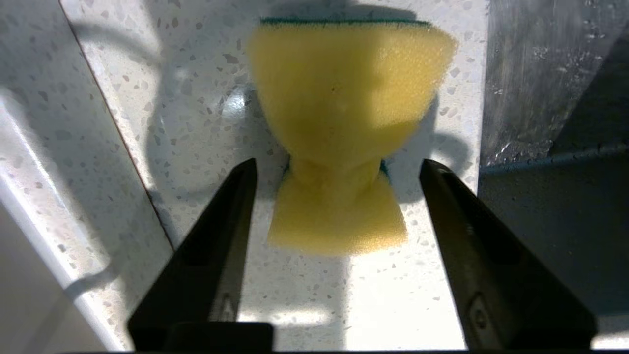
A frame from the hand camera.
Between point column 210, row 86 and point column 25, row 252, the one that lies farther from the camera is point column 210, row 86.
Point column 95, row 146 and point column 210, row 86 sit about 5cm from each other.
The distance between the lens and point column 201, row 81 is 12cm.
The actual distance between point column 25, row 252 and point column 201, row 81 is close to 8cm.
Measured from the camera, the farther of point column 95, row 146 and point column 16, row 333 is point column 95, row 146.
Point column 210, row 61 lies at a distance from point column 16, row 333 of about 10cm.
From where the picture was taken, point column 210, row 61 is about 12cm away.
